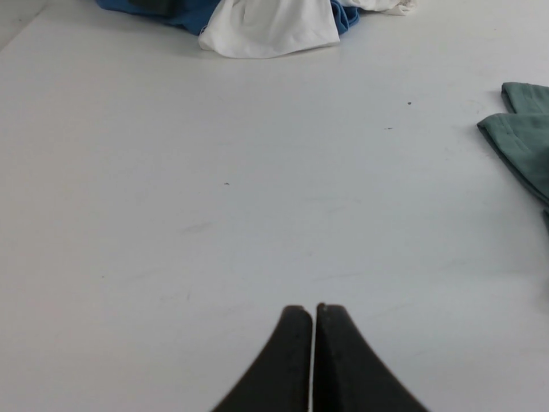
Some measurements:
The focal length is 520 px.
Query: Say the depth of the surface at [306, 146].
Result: approximately 40.1 cm
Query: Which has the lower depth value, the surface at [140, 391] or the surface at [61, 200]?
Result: the surface at [140, 391]
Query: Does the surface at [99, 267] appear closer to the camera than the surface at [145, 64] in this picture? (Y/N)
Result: Y
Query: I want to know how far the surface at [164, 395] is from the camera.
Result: approximately 24.5 cm
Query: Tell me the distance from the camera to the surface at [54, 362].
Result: approximately 26.2 cm
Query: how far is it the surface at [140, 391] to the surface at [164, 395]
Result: approximately 1.2 cm
